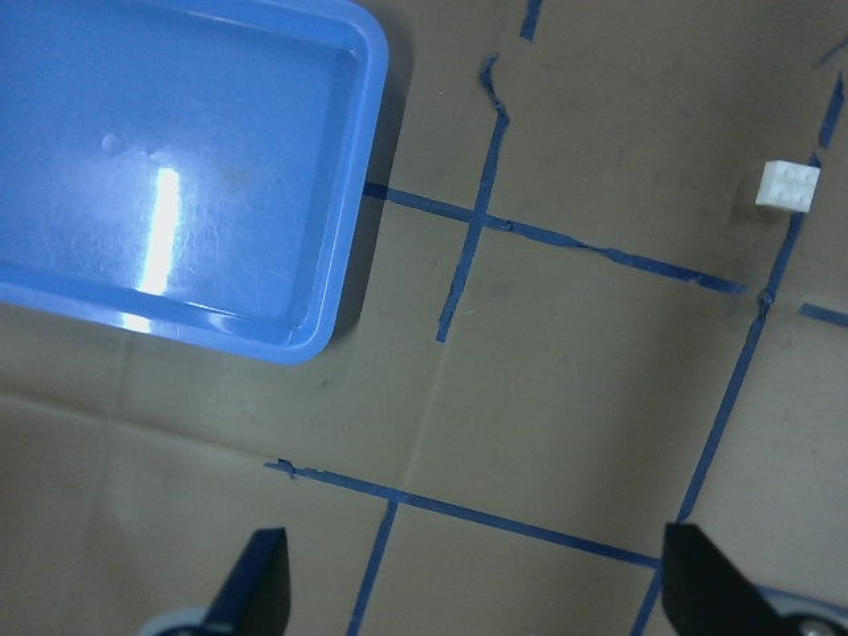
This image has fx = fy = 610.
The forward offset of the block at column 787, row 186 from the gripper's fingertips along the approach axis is 300 mm.
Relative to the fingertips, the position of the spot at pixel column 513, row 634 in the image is lower.
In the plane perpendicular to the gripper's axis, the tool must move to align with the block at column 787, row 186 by 252 mm right and 128 mm up.
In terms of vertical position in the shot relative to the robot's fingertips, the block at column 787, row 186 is further up.
